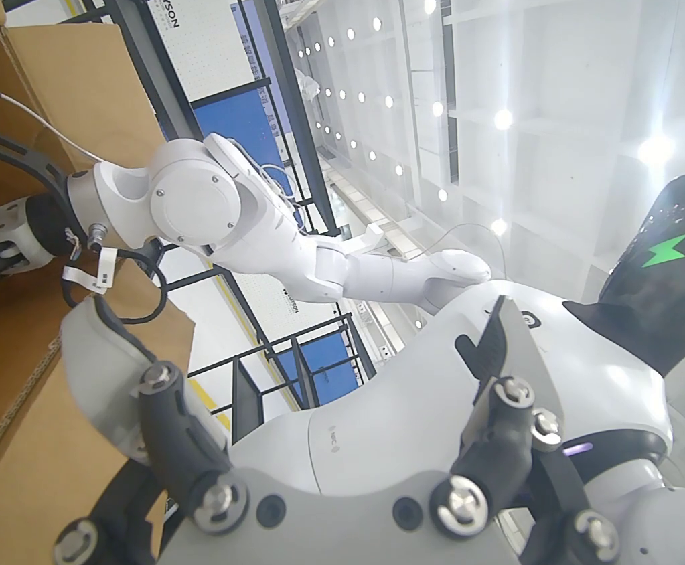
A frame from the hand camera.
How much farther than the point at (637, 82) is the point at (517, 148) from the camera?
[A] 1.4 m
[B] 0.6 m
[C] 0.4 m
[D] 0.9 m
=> A
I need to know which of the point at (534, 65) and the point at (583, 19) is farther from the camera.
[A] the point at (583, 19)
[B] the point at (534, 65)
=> B
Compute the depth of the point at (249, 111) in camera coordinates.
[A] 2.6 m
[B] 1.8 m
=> A
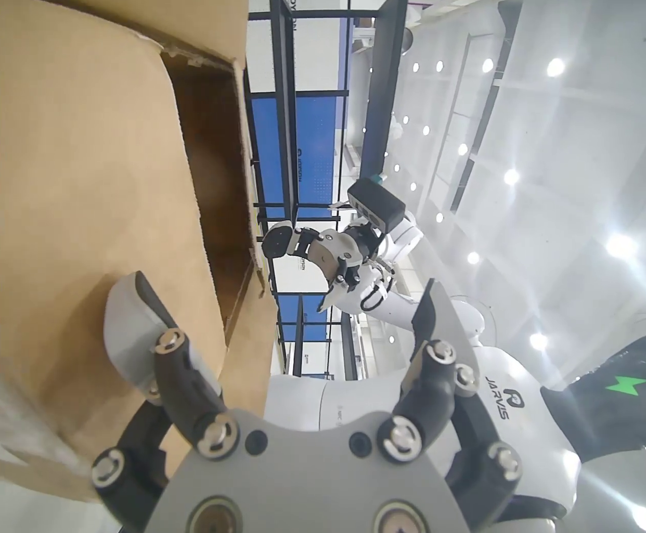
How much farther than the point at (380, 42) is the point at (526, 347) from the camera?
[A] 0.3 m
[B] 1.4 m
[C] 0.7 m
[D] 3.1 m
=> D
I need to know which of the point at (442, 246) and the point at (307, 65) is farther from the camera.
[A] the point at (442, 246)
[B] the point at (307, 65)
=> A
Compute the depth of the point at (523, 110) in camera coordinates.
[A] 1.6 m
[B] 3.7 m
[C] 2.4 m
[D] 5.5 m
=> B
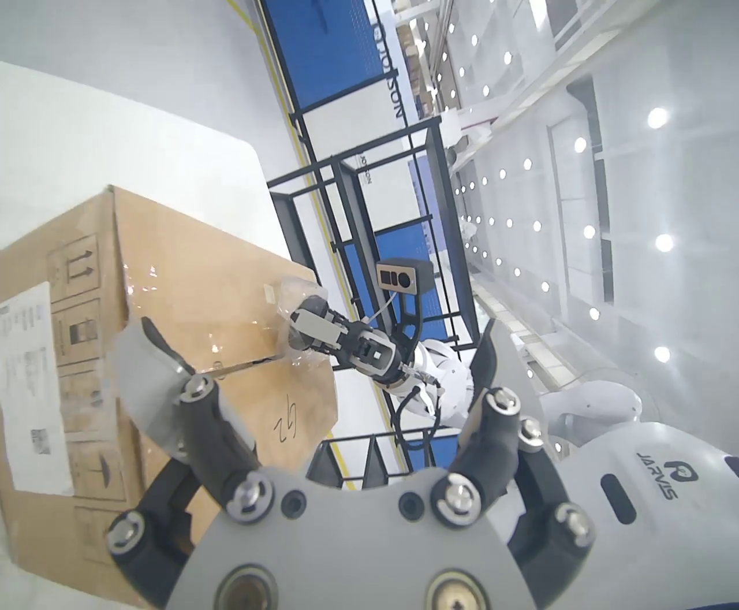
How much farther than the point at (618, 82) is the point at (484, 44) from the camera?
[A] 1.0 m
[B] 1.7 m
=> A
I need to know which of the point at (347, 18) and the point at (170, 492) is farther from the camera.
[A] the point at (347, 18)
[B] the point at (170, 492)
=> A
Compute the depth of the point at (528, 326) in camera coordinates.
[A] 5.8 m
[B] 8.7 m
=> A
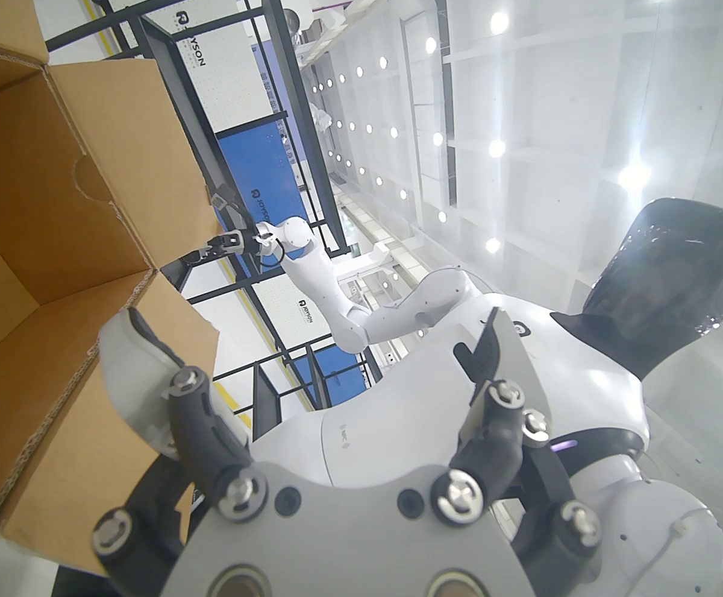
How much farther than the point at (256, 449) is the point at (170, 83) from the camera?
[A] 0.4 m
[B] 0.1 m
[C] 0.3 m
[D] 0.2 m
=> D
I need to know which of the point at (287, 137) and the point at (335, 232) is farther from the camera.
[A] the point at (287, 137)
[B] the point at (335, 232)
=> A
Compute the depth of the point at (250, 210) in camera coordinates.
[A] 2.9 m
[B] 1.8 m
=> A
